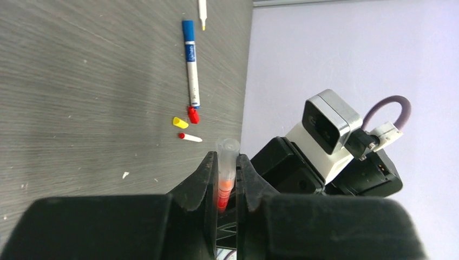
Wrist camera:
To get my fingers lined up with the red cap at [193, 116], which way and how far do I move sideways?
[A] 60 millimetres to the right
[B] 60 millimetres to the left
B
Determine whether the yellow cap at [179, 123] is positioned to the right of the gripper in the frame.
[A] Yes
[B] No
B
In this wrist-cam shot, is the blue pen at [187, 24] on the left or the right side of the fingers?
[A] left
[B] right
A
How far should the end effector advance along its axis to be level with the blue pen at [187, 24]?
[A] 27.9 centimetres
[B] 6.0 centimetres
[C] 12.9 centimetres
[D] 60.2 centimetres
A
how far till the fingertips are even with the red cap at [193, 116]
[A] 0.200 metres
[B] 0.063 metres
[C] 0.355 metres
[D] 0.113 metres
A
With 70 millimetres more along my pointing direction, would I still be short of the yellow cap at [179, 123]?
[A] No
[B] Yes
B
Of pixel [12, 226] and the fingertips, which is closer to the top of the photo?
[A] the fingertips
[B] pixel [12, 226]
A
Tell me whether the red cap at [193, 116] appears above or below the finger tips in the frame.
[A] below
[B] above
B
